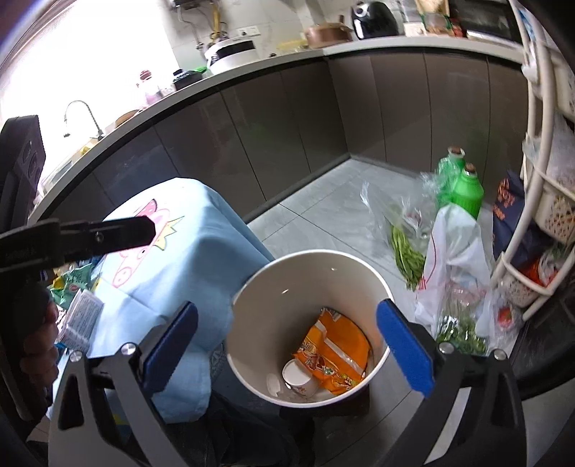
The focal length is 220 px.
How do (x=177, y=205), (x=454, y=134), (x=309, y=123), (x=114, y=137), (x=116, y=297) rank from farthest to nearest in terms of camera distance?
(x=309, y=123), (x=454, y=134), (x=114, y=137), (x=177, y=205), (x=116, y=297)

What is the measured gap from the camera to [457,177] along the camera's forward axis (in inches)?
20.60

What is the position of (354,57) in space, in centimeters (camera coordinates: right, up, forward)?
(35.2, 96.0, 83.4)

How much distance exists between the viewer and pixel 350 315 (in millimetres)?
363

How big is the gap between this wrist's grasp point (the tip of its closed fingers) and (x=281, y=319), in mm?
243

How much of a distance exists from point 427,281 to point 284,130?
0.978m

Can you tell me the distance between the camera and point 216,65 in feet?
2.970

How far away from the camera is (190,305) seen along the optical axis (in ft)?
0.332

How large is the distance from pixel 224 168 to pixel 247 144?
169 mm

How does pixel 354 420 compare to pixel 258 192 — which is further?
pixel 258 192

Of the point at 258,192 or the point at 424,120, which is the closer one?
the point at 424,120

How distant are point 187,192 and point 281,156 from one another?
0.905 m

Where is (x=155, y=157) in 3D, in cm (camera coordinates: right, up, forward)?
(-57.2, 35.0, 78.5)

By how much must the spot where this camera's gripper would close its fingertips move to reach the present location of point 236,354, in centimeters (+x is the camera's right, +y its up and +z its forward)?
(-6.1, -9.7, 9.7)

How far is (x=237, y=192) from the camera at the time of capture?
1098 millimetres

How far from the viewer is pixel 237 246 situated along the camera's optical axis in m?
0.271

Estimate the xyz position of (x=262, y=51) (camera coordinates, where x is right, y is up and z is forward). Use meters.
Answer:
(-0.151, 1.084, 0.930)

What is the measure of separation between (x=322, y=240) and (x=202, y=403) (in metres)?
0.864

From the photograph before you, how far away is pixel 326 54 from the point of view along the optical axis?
935mm

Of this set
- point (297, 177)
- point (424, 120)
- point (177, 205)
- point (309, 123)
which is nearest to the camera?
point (177, 205)

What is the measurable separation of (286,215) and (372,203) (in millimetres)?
534

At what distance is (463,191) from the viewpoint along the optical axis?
51.0 centimetres

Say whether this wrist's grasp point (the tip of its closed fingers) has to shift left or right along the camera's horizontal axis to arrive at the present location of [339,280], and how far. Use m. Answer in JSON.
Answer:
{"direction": "right", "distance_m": 0.073}

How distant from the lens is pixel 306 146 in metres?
1.203

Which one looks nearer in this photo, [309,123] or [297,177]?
[309,123]

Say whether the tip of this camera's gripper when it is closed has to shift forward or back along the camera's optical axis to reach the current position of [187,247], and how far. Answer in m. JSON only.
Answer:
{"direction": "forward", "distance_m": 0.090}

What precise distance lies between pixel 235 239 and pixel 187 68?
4.907 feet
